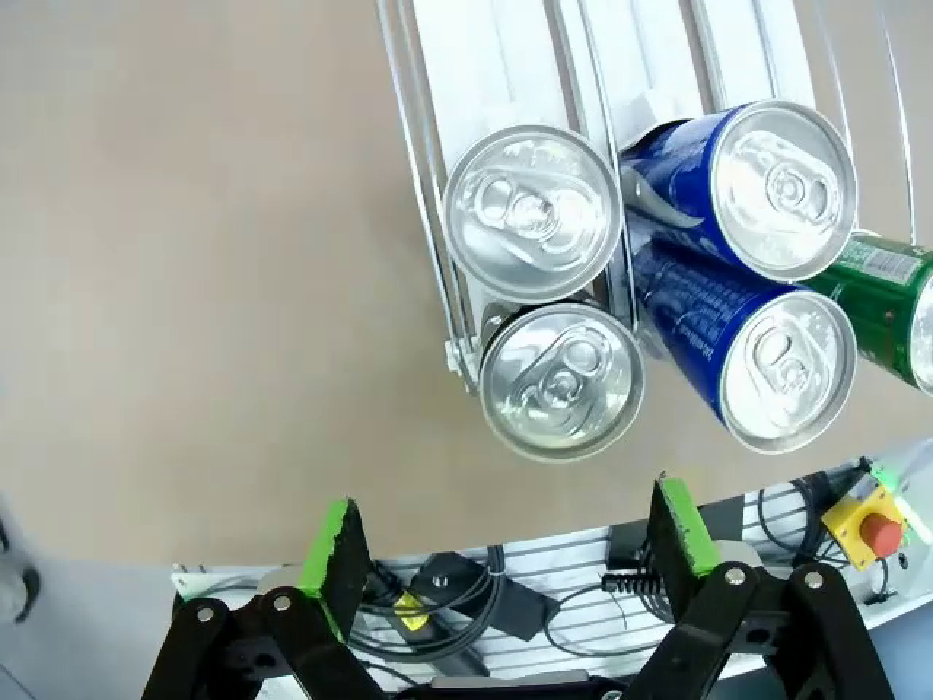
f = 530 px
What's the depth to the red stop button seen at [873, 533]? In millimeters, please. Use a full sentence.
The distance between the lens and the red stop button seen at [873, 533] is 382 millimeters.
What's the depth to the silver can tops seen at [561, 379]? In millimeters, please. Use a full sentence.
The distance between the lens and the silver can tops seen at [561, 379] is 161 millimeters.
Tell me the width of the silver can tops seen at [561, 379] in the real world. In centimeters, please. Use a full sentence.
The real width of the silver can tops seen at [561, 379] is roughly 5.2 centimeters.
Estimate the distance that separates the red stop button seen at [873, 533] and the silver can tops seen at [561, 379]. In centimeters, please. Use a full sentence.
The red stop button seen at [873, 533] and the silver can tops seen at [561, 379] sit about 45.9 centimeters from each other.
